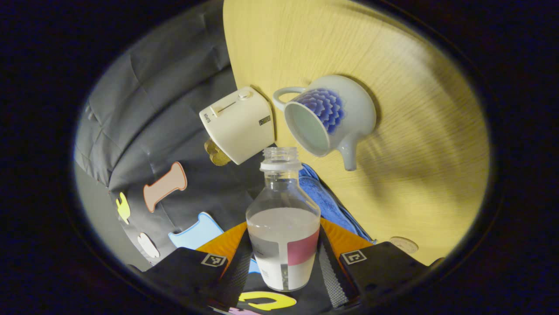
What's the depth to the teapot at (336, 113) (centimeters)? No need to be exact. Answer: ~9 centimeters
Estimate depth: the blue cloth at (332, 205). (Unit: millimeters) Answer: ~334 millimeters
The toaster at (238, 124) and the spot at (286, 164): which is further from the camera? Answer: the toaster at (238, 124)
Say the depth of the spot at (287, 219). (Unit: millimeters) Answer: ~92 millimeters
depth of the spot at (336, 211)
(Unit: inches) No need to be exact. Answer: ~13 inches
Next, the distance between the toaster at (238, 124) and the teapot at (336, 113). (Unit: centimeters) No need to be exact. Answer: ~25 centimeters
